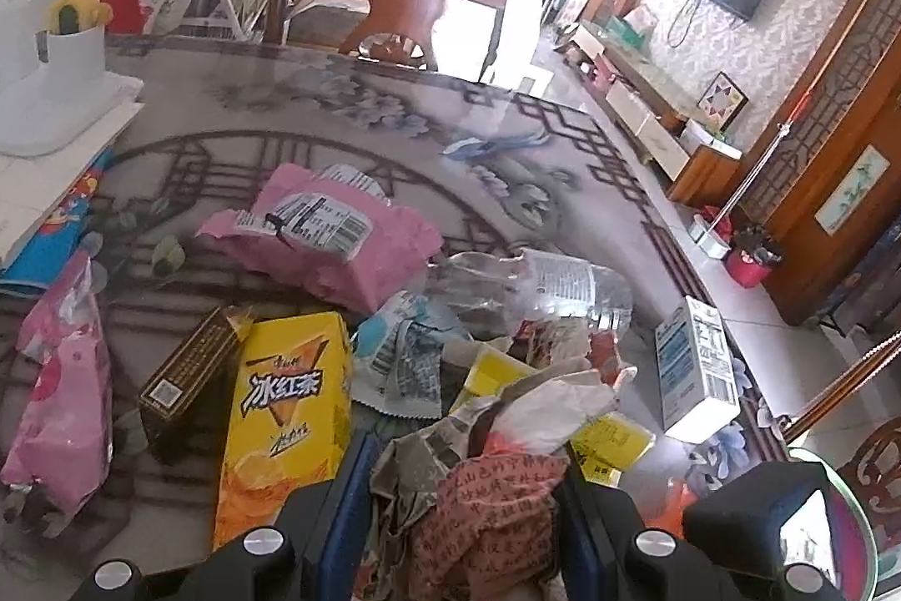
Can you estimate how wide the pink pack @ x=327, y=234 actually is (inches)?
3.5 in
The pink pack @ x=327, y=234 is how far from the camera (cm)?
29.6 cm
